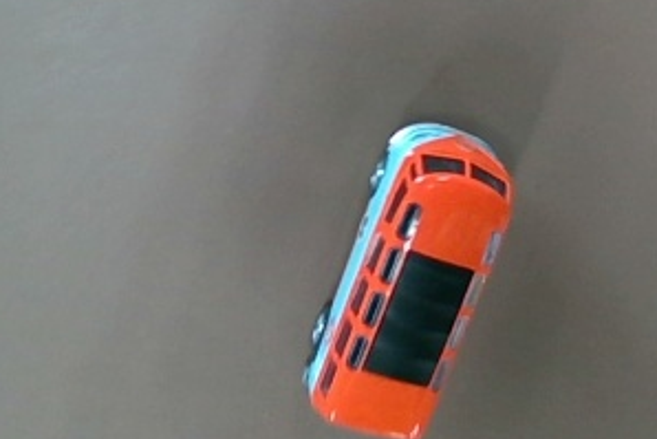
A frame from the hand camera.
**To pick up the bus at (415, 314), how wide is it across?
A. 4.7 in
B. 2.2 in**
B.

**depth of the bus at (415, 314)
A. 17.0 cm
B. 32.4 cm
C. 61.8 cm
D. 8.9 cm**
B.

